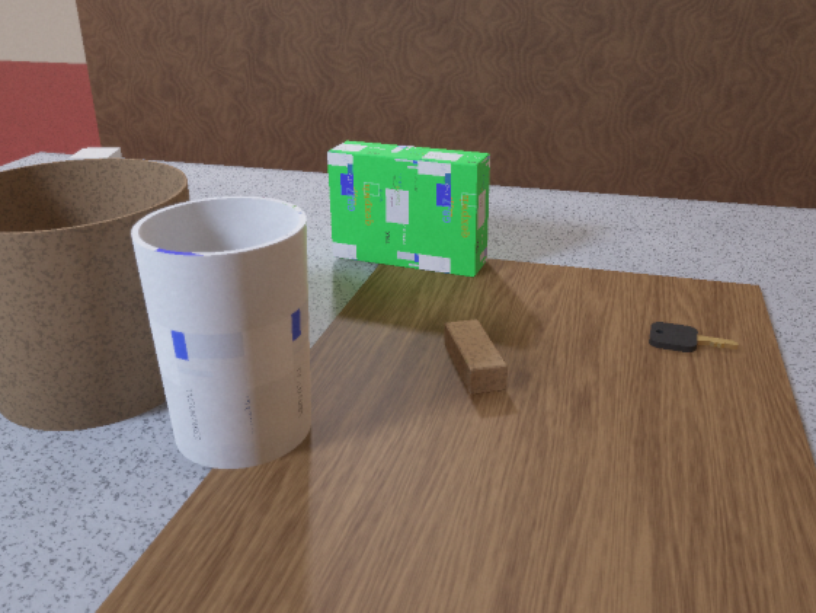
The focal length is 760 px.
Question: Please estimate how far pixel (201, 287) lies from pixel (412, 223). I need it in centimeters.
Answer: around 23 cm

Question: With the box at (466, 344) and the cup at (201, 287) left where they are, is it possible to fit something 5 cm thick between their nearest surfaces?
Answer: yep

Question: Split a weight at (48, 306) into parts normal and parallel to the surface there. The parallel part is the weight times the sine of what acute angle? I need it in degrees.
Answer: around 88°

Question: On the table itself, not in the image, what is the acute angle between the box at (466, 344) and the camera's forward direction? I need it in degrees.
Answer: around 12°

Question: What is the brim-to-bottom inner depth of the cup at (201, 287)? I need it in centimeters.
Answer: around 9 cm

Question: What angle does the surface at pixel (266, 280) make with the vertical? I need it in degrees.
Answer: around 2°

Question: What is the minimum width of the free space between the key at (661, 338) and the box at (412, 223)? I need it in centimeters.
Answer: around 12 cm

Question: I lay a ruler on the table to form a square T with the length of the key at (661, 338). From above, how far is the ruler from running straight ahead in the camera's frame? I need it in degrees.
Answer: around 20°

